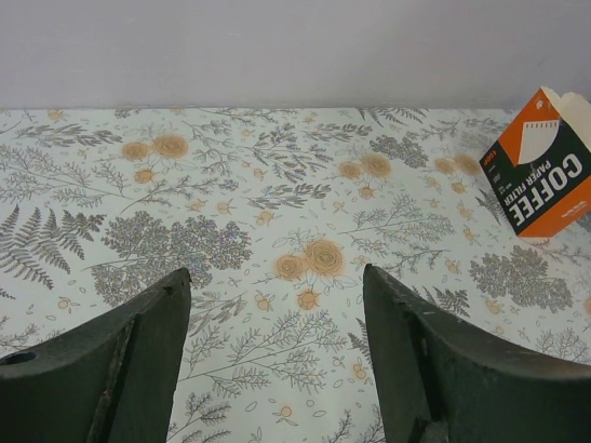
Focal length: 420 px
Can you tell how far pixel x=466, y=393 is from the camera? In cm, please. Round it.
7
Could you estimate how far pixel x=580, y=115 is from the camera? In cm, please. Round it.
51
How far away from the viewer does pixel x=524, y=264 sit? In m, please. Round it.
0.52
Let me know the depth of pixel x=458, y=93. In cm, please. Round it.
68
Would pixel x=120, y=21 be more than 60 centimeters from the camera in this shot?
no
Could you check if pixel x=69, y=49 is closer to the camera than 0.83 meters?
yes
